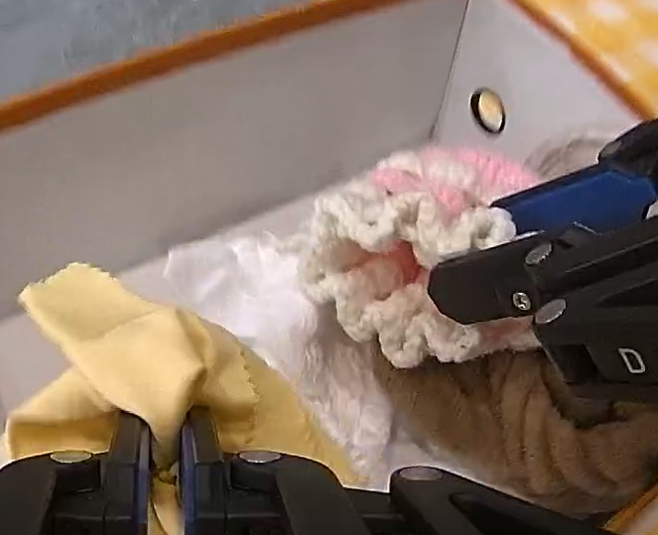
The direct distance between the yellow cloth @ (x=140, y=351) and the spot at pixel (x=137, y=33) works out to 102 centimetres.
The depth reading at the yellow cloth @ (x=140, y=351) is 13 centimetres.
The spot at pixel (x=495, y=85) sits 34 centimetres from the camera.
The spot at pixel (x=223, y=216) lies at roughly 34 centimetres from the camera.
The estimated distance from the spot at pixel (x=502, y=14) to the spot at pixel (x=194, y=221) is 17 centimetres.
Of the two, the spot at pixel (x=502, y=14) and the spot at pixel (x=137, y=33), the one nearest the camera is the spot at pixel (x=502, y=14).
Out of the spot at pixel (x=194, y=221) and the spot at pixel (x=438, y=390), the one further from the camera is the spot at pixel (x=194, y=221).
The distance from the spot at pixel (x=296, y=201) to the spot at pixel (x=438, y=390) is 16 centimetres.
